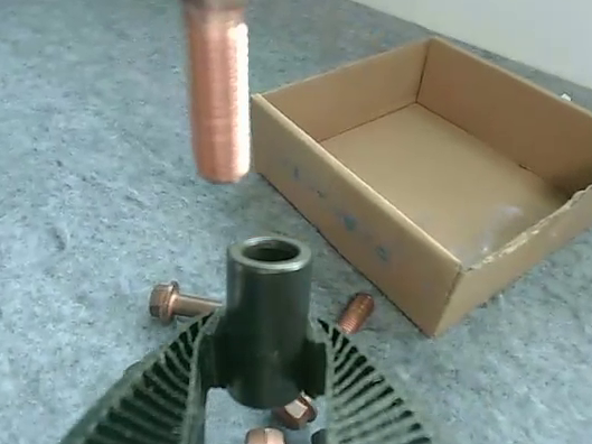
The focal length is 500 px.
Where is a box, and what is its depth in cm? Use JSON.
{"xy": [452, 172], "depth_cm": 31.9}
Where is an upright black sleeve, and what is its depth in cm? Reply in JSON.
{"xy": [268, 306], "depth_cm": 10.4}
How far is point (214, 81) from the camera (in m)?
0.08
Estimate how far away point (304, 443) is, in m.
0.20
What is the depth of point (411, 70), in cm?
35.1
